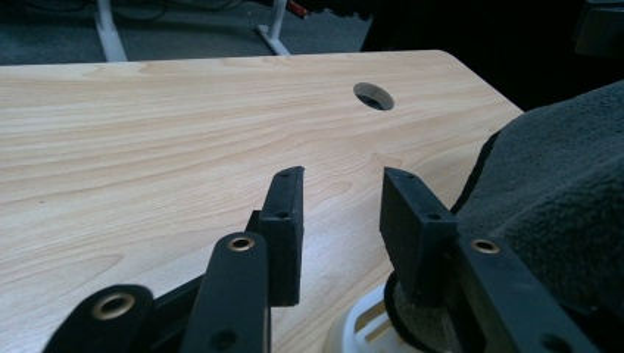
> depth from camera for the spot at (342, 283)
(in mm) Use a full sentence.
The range from the camera to the spot at (342, 283) is 197 mm.
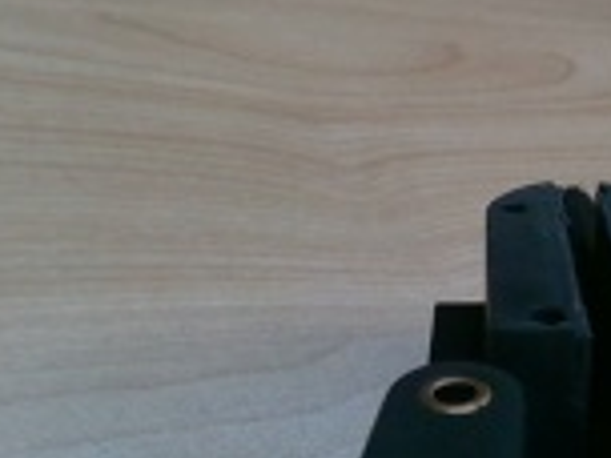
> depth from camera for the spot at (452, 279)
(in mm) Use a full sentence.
The range from the camera to the spot at (452, 279) is 199 mm.
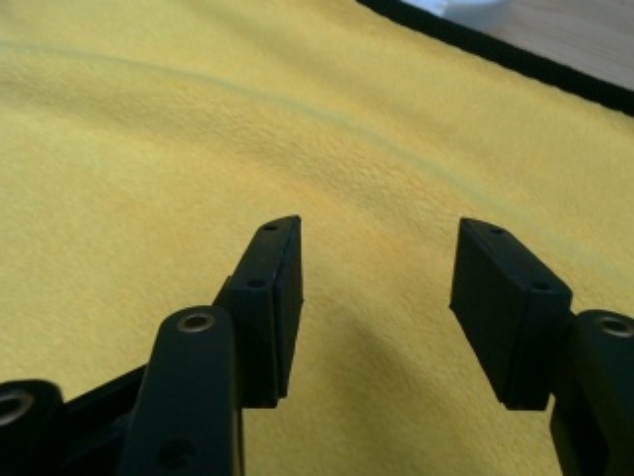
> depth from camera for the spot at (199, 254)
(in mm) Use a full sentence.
The range from the camera to the spot at (199, 254) is 152 mm.
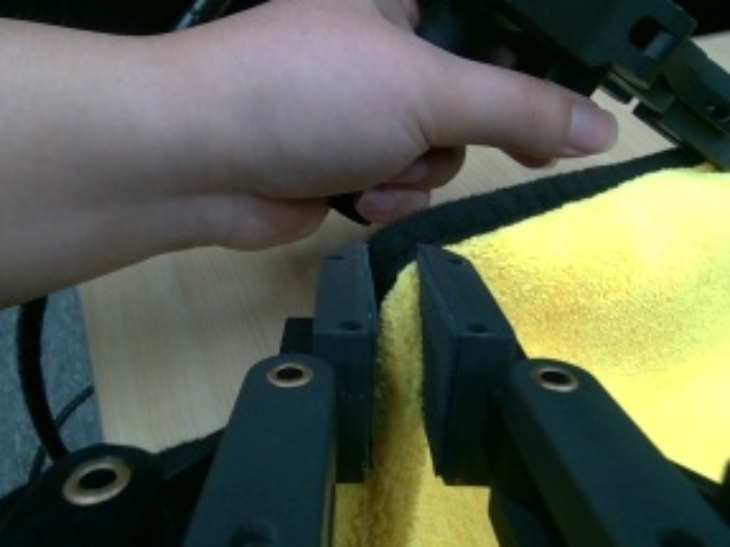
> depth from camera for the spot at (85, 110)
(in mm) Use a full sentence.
The range from the camera to the spot at (85, 110) is 140 mm.
